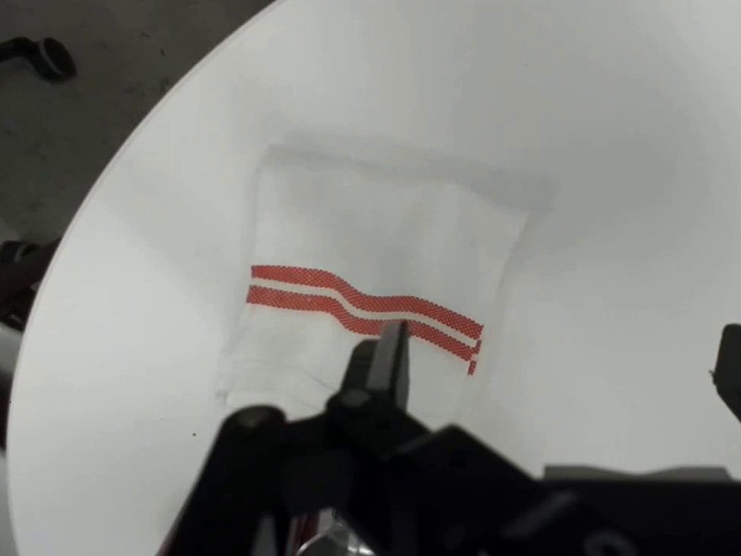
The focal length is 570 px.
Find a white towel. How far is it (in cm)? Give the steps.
Position in the image: (387, 242)
Edge pixels: (250, 268), (488, 313)
Span in the image = √((488 - 250)² + (313 - 268)²) = 242 px
Physical span ≈ 14.2 cm
Depth = focal length · physical span / span in the image = 570 · 14.2 / 242 = 33.4 cm
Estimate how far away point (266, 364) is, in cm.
35.4
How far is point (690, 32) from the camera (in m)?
0.29
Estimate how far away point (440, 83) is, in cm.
29.7
